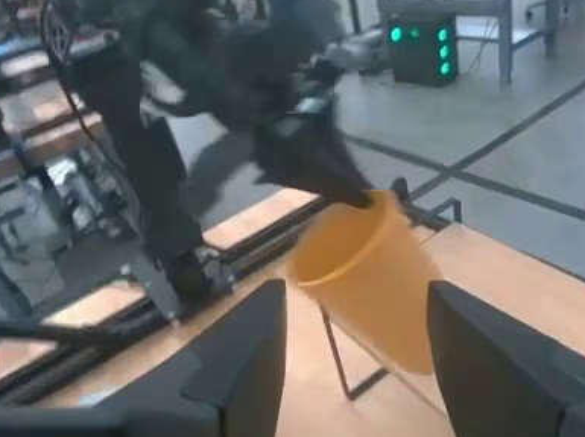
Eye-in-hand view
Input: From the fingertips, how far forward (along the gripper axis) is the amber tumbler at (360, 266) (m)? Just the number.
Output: 0.178
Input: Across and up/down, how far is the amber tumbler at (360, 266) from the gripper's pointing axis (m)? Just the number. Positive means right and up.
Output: (0.014, -0.079)
